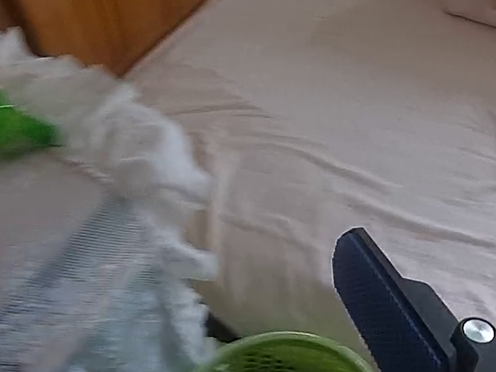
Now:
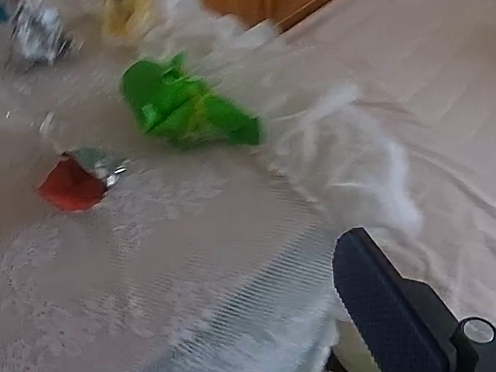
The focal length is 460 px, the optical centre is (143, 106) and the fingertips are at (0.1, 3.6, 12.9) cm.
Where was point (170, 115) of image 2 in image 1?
out of view
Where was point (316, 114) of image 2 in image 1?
[101, 113]
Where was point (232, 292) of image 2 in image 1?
[47, 248]
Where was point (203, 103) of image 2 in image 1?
[16, 121]
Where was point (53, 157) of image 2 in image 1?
out of view
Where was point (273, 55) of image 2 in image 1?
[75, 78]
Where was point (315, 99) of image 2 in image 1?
[102, 103]
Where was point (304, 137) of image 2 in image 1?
[93, 132]
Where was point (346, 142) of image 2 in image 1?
[126, 129]
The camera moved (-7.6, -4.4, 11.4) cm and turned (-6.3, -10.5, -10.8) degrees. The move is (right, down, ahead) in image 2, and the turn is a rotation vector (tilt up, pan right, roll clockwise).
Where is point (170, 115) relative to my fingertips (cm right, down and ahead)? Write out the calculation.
Match in image 1: out of view, so can't triangulate
Depth by eye ≈ 29.7 cm
Right of the camera = (x - centre x) × depth / focal length = (170 - 143) × 29.7 / 460 = 1.7 cm
Down from the camera = (y - centre y) × depth / focal length = (115 - 106) × 29.7 / 460 = 0.6 cm
Offset = (right, down, depth) - fingertips = (1.7, 0.6, 29.7) - (0.1, 3.6, 12.9) = (1.6, -3.0, 16.8) cm
Between the fingers? no
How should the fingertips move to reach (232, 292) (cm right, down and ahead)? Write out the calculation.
Match in image 1: (47, 248)
Lens distortion: too large to triangulate
Depth by eye ≈ 24.0 cm
Right of the camera ≈ 5.0 cm
Down from the camera ≈ 10.5 cm
Offset = (right, down, depth) - fingertips = (5.0, 10.5, 24.0) - (0.1, 3.6, 12.9) = (4.9, 6.9, 11.1) cm
Between the fingers? no
